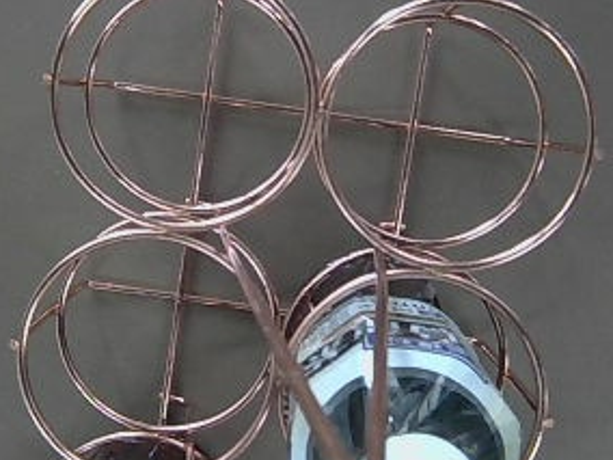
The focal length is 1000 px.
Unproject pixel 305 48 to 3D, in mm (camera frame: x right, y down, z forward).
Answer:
(-1, -76, 418)

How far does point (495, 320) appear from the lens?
432 mm

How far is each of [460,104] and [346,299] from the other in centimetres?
11.1

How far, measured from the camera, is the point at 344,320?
1.124 ft

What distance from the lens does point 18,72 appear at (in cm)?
41.6

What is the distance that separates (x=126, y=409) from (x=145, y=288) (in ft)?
0.179

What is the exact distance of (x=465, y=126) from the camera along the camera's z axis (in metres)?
0.428

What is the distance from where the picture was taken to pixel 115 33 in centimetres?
41.6

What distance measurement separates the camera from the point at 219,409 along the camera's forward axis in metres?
0.438

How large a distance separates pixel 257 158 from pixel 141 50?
0.220 feet

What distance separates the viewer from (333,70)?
0.411 meters

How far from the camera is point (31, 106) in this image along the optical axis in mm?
418

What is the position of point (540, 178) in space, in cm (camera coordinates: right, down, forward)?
(9.8, -2.2, 43.2)

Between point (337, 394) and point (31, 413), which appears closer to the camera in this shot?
point (337, 394)

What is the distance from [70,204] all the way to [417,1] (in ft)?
0.554

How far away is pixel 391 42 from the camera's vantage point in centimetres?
42.2

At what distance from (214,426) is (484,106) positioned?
179 mm

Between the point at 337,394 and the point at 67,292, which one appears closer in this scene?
the point at 337,394

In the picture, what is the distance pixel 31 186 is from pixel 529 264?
0.215 meters

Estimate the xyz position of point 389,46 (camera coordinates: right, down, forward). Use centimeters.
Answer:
(3.4, -7.7, 42.2)
